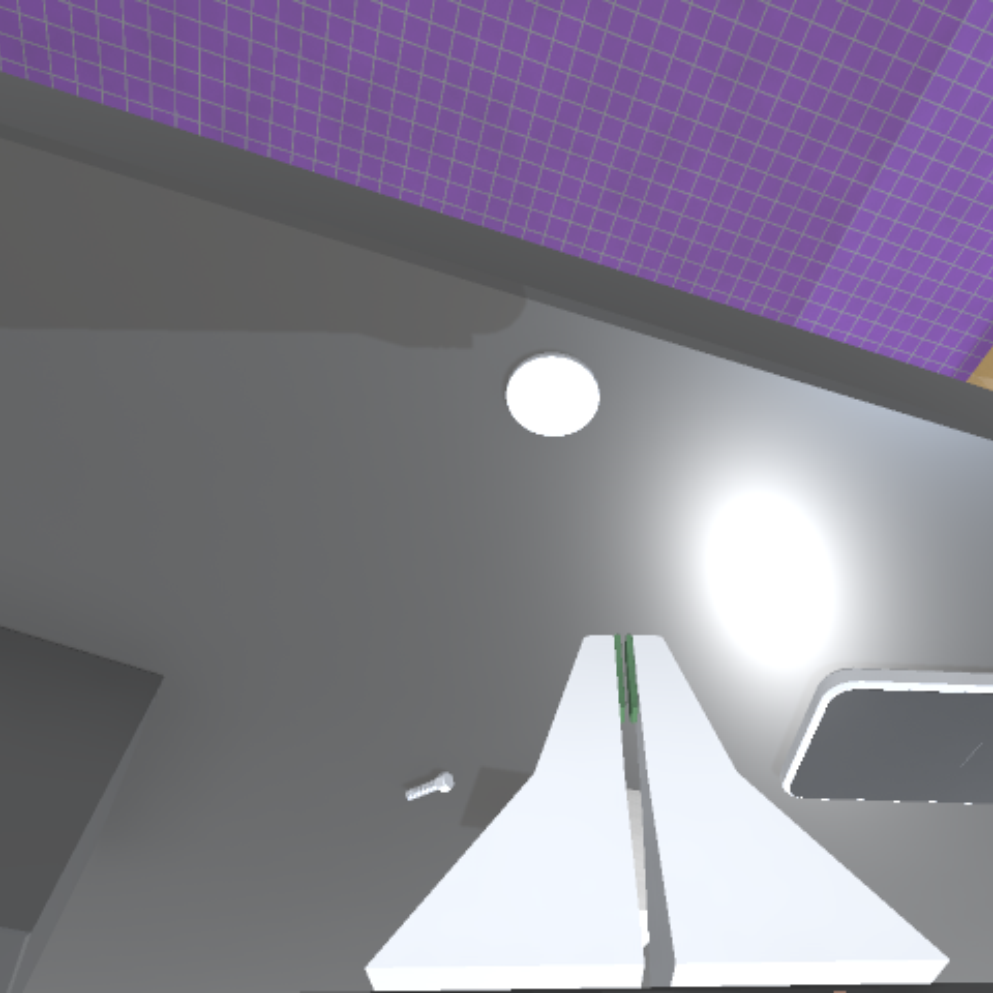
**Relative to the gripper, is the spot at (185, 321) on the left? Return JSON.**
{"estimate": true}

**Compute the distance along the gripper's forward axis from the finger tips to the spot at (185, 321). Report lengths in centimetres. No need to be exact. Return JSON.**
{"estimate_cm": 7}

**How far is the coin from the end of the gripper fingers in centimetres? No need to be exact. Return JSON.**
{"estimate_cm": 7}

